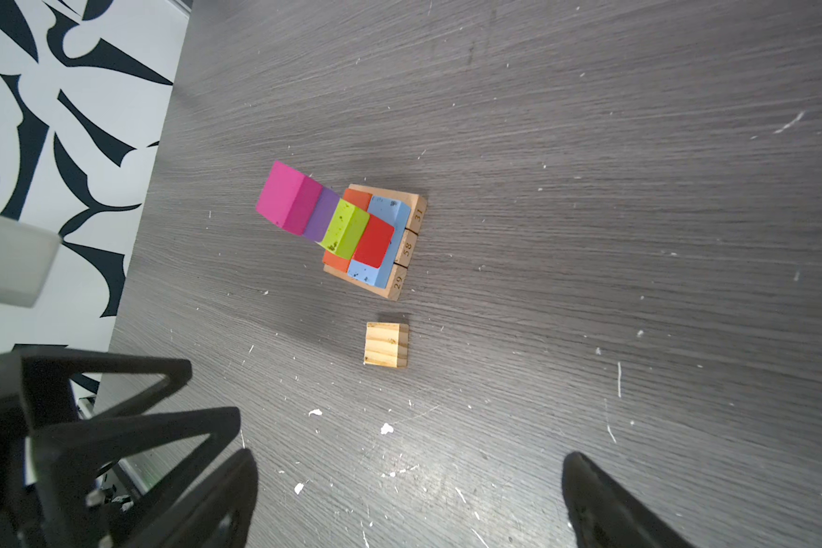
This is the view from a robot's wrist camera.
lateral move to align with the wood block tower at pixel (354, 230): left 3 cm
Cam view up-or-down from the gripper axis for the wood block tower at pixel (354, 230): up
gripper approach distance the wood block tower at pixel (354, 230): 12 cm
